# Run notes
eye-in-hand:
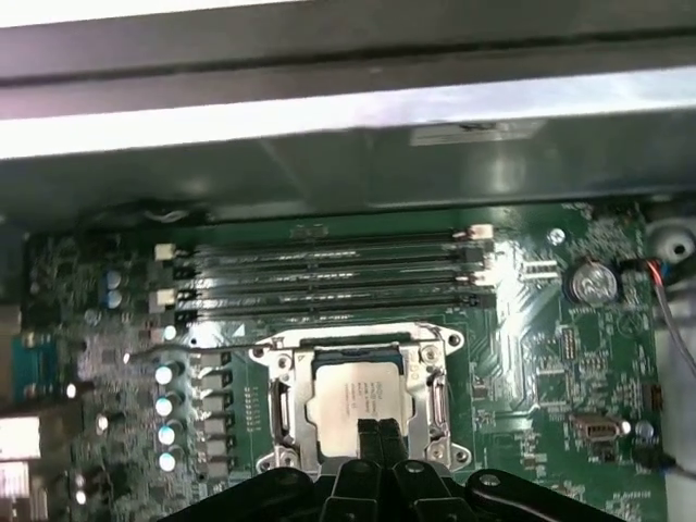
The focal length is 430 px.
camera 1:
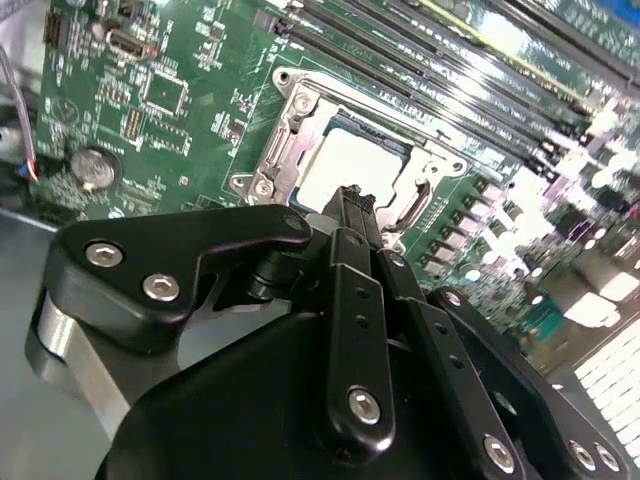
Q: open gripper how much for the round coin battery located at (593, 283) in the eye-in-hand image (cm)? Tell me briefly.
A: Around 2.4 cm across.
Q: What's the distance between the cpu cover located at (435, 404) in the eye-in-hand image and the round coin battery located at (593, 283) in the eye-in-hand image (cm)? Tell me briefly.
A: Best guess: 9.3 cm.
